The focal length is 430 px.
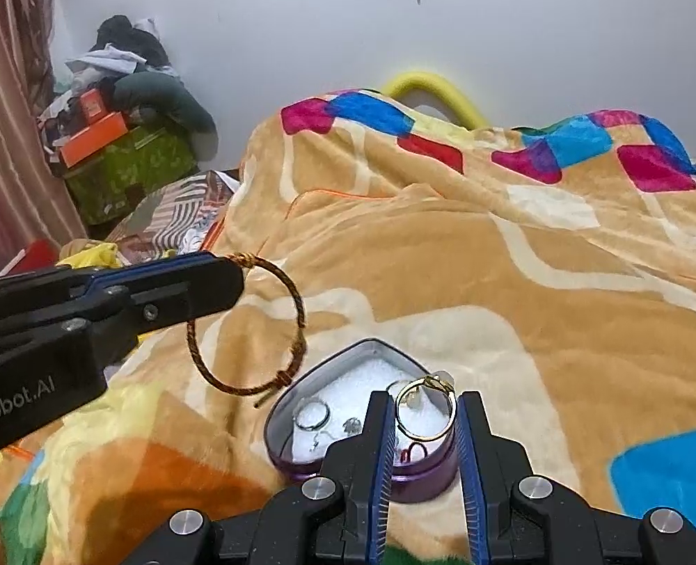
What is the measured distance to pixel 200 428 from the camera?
24.6 centimetres

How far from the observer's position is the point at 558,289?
281 millimetres

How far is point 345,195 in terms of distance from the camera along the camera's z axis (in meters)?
0.574

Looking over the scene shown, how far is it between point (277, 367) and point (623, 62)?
4.552 feet

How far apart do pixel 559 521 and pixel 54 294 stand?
0.174 meters

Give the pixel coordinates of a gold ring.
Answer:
[426, 412]

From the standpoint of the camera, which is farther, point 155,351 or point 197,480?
point 155,351

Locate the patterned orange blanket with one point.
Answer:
(570, 291)

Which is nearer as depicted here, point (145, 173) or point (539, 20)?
point (539, 20)

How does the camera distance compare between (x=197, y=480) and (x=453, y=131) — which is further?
(x=453, y=131)

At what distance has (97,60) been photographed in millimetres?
1393

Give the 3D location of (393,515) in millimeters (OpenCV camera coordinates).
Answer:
(18, 111, 183)

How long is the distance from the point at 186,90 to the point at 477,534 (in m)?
1.882

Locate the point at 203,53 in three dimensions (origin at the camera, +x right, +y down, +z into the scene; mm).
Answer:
(-629, -937, 1531)

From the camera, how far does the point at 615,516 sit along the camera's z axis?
62 millimetres

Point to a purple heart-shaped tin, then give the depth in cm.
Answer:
(321, 397), 25.1 cm

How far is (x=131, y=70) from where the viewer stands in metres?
1.451

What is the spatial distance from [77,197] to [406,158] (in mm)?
1662

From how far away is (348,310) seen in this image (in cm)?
32.6

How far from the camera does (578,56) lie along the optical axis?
42.58 inches
